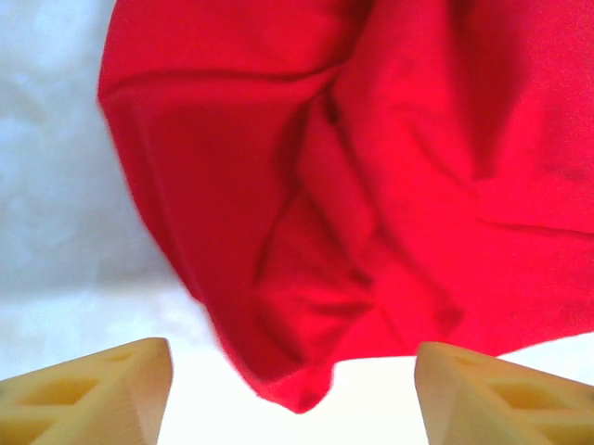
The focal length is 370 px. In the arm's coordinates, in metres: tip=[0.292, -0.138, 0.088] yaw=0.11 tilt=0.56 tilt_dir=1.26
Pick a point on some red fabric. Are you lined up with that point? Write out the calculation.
Red fabric: at (359, 175)
Where the gripper would land: (256, 313)
Error right in the picture ~ 0.044 m
Error up in the picture ~ 0.060 m
Picture right, in the arm's axes = (cos(yaw), sin(yaw)) = (cos(0.11), sin(0.11)) = (0.994, 0.110)
Picture up, in the arm's axes = (-sin(yaw), cos(yaw)) = (-0.110, 0.994)
Move = error right * picture right + error up * picture up = 0.044 * (0.994, 0.110) + 0.060 * (-0.110, 0.994) = (0.037, 0.064) m
Target = tip + move = (0.292, -0.138) + (0.037, 0.064) = (0.329, -0.074) m
Length of the move = sqrt(0.037**2 + 0.064**2) = 0.074 m
Lined up (within 0.02 m)? 0.074 >= 0.02, so no
